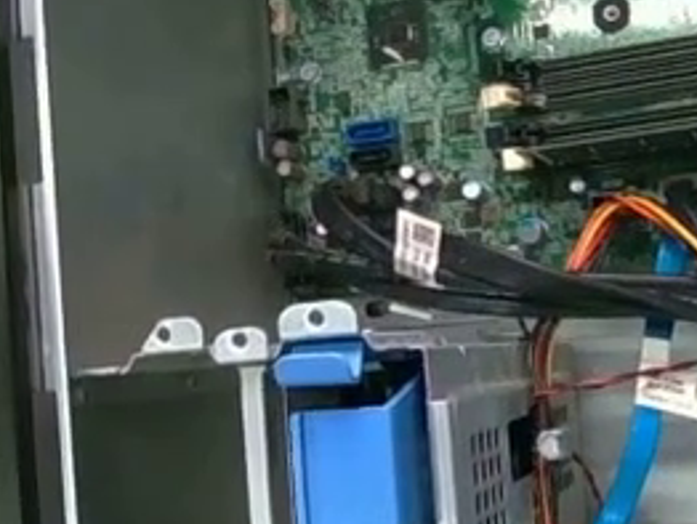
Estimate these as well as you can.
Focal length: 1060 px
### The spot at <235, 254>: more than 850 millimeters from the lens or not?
No

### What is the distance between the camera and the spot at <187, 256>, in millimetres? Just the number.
310

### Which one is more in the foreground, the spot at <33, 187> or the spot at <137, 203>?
spot at <33, 187>

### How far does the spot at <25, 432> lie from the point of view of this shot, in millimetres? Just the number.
225

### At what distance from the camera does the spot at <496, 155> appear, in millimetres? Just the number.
347

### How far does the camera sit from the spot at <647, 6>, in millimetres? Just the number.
331

